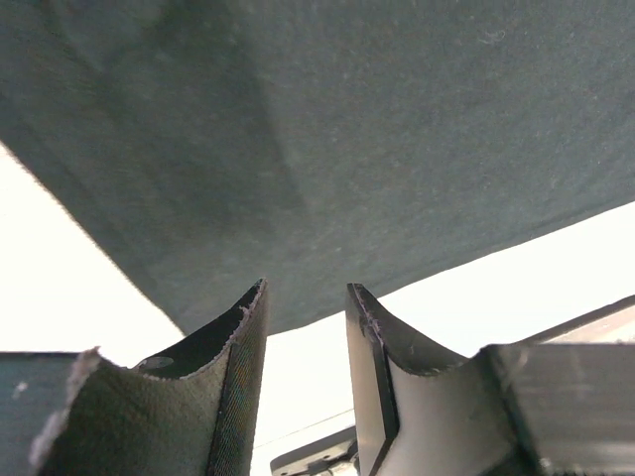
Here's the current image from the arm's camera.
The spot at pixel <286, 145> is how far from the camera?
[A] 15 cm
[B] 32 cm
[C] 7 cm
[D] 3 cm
A
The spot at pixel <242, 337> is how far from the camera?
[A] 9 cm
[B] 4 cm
A
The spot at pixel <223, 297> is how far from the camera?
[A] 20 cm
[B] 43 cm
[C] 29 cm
A
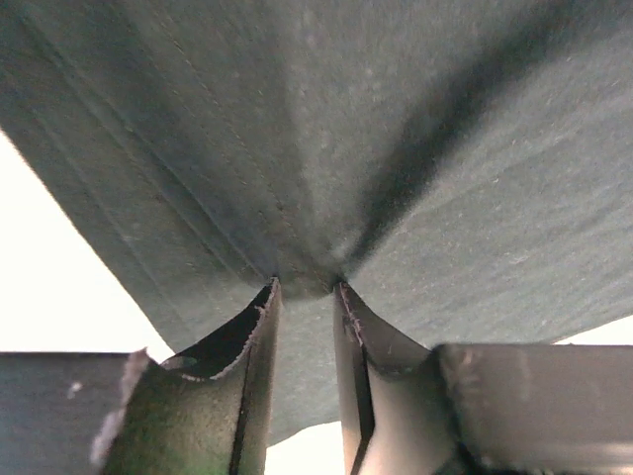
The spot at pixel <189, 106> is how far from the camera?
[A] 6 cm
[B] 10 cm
B
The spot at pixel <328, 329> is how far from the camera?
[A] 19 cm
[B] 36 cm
A
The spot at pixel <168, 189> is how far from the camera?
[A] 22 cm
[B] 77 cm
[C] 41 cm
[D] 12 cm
D
